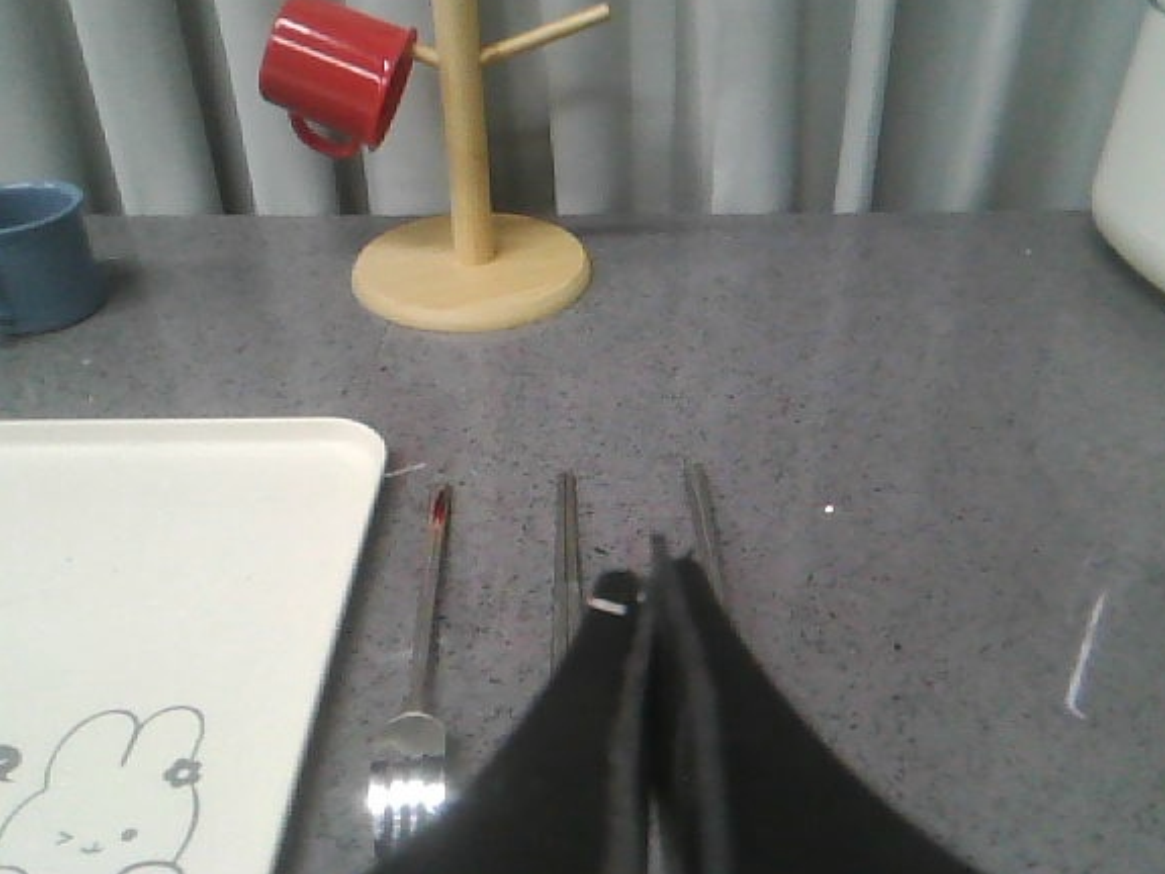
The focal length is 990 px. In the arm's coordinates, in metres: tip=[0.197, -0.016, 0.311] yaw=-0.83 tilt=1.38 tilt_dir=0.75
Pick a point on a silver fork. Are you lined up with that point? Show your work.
Silver fork: pixel (423, 660)
Where the gripper would land if lowered straight down: below the image
Offset right in the image ≈ -0.092 m
Offset up in the image ≈ 0.179 m
Image right, in the arm's axes = (cos(yaw), sin(yaw)) = (cos(-0.83), sin(-0.83)) = (0.675, -0.738)
Image up, in the arm's axes = (-sin(yaw), cos(yaw)) = (0.738, 0.675)
Move = offset right · image right + offset up · image up = -0.092 · (0.675, -0.738) + 0.179 · (0.738, 0.675) = (0.070, 0.189) m
New position = tip + move = (0.197, -0.016) + (0.070, 0.189) = (0.267, 0.173) m
Length of the move = √(0.070² + 0.189²) = 0.202 m
Lined up (within 0.02 m)? 0.202 ≥ 0.02, so no
